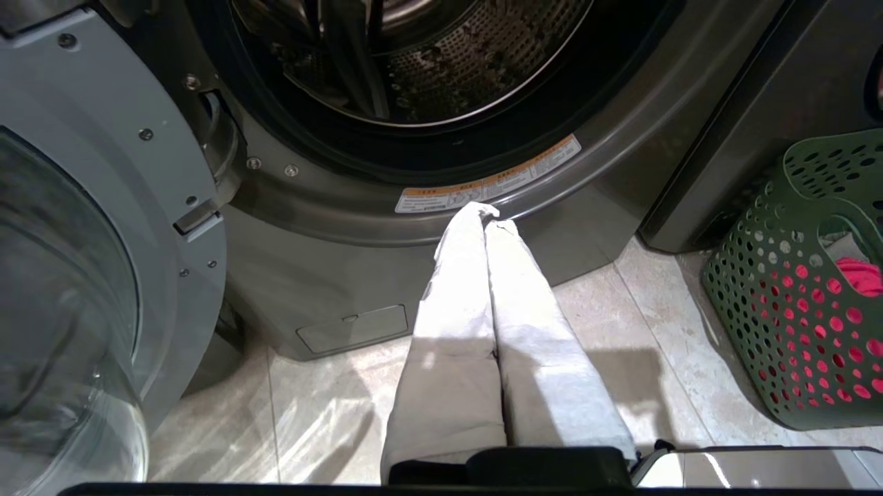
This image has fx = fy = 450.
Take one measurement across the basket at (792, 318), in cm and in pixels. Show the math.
Physical span ≈ 43.5 cm
Endpoints: (792, 146), (792, 427)
Apparent span = 427 − 146 = 281 px
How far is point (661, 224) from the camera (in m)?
0.84
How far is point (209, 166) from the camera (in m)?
0.32
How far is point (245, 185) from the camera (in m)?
0.43
